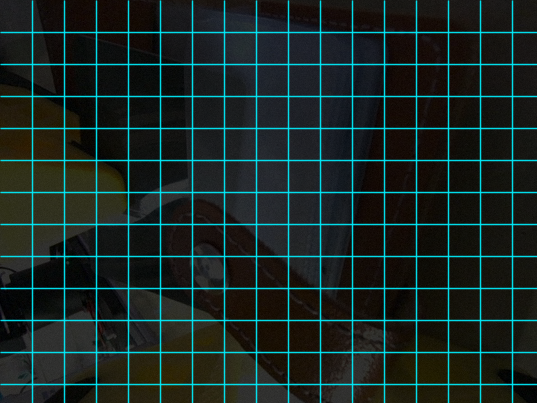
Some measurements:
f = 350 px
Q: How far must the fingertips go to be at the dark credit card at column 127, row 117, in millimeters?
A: 78
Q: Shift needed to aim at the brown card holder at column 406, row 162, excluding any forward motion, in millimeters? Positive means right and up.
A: 17, 53
